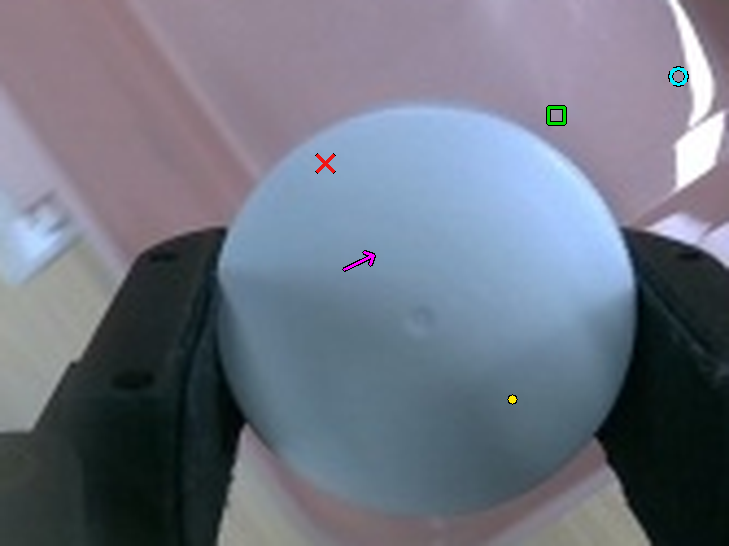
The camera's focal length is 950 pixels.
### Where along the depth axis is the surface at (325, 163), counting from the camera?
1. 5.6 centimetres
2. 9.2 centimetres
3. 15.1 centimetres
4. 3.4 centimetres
2

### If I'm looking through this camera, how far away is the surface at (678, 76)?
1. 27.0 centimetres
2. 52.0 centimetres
1

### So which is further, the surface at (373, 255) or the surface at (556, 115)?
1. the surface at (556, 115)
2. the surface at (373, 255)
1

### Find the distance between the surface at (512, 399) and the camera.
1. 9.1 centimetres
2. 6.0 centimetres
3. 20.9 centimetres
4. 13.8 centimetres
1

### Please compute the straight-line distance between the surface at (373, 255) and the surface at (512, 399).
1.9 centimetres

